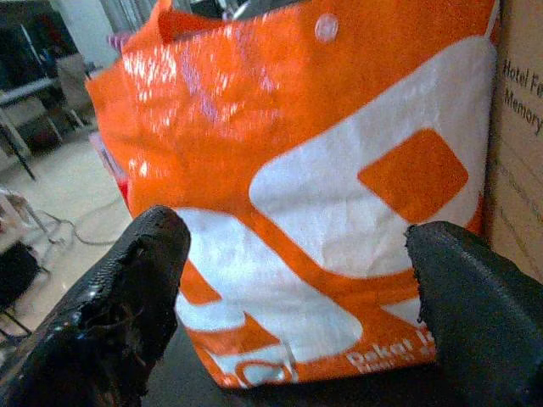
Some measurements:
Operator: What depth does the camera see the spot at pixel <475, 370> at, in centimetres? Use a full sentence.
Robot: The spot at pixel <475, 370> is at a depth of 7.0cm.
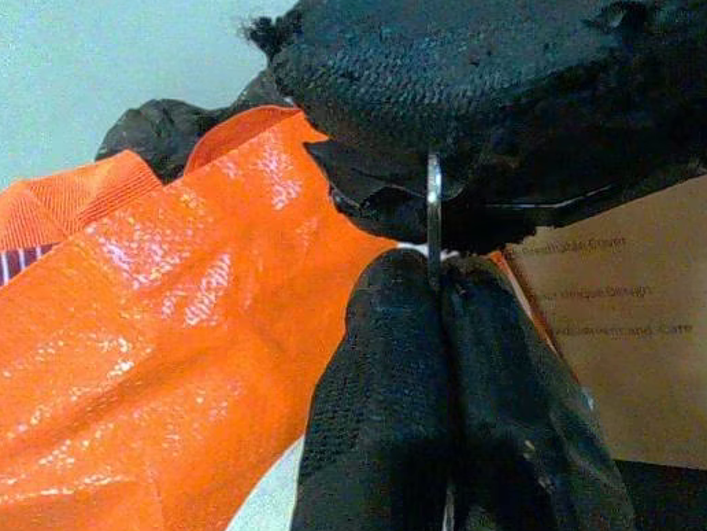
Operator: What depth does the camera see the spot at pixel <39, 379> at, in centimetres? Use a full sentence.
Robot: The spot at pixel <39, 379> is at a depth of 19.2cm.
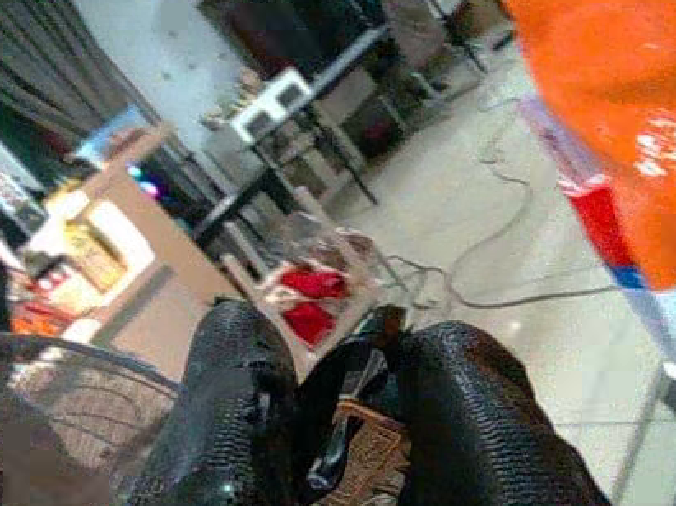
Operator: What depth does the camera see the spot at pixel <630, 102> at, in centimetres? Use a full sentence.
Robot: The spot at pixel <630, 102> is at a depth of 20.8cm.
